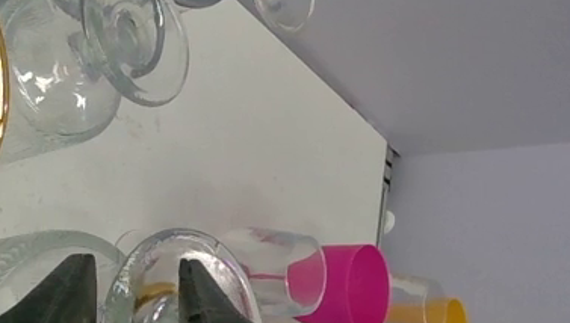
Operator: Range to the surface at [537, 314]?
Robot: 936 mm
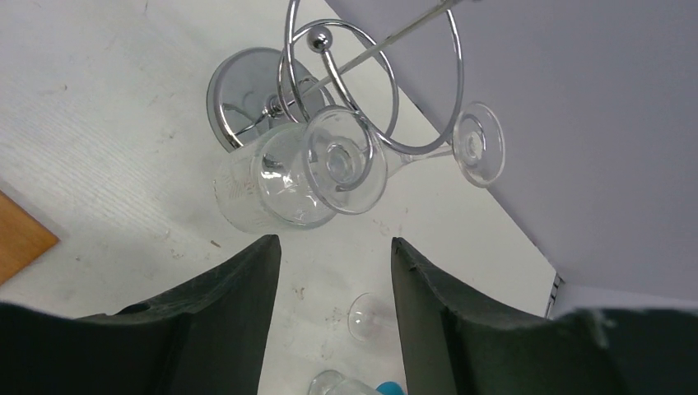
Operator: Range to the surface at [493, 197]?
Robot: 704 mm
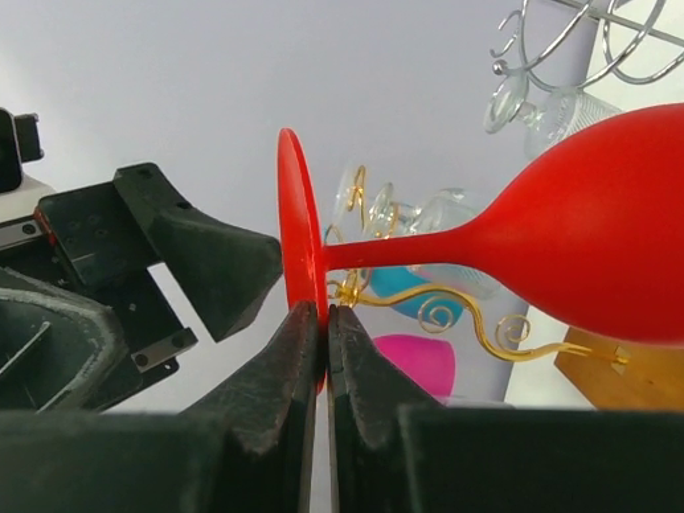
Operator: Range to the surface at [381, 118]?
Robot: 832 mm
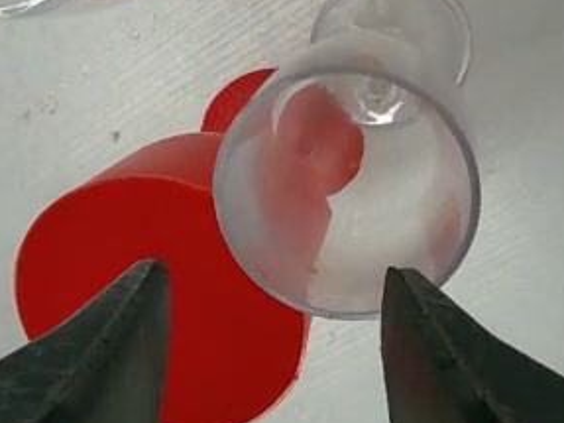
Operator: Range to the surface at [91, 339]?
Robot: 103 mm
